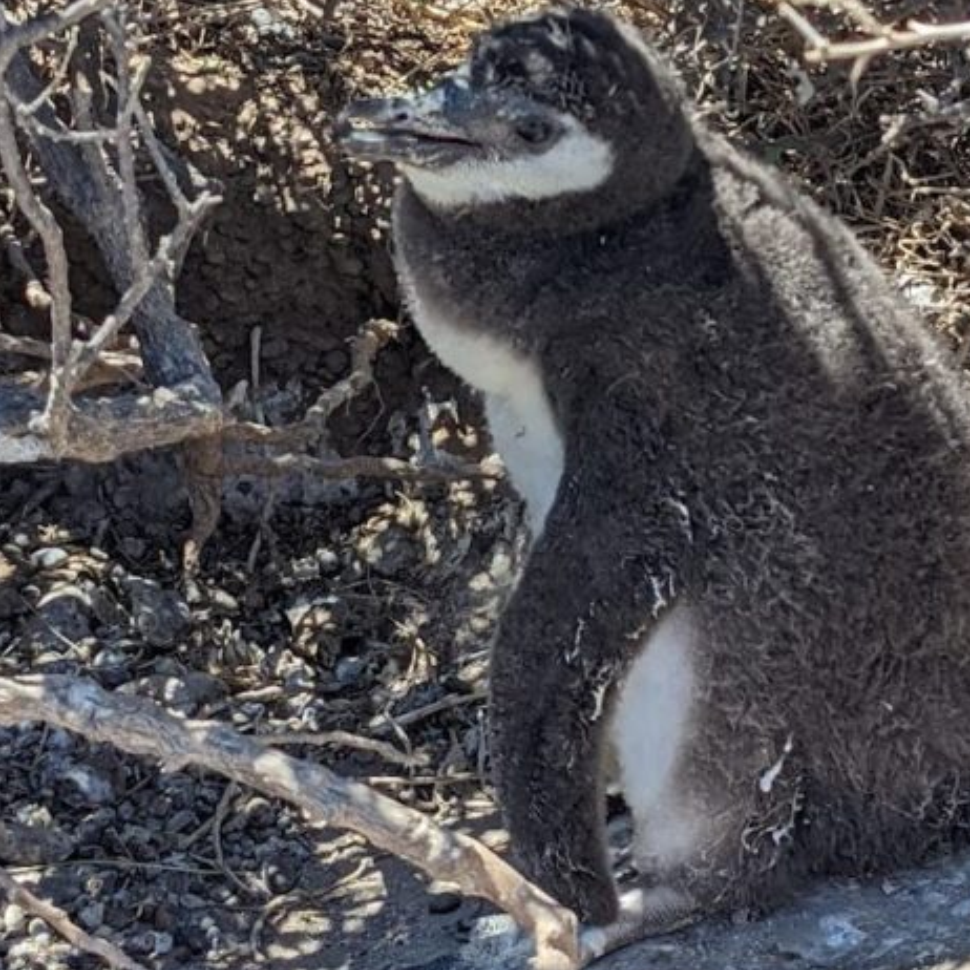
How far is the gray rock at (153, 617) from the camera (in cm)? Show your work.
Opposite edges: (154, 582), (154, 648)
Physical span ≈ 11.3 cm
Apparent span = 648 - 582 = 66 px
Focal length ≈ 2490 px
Depth = focal length × physical span / apparent span = 2490 × 11.3 / 66 = 426.3 cm
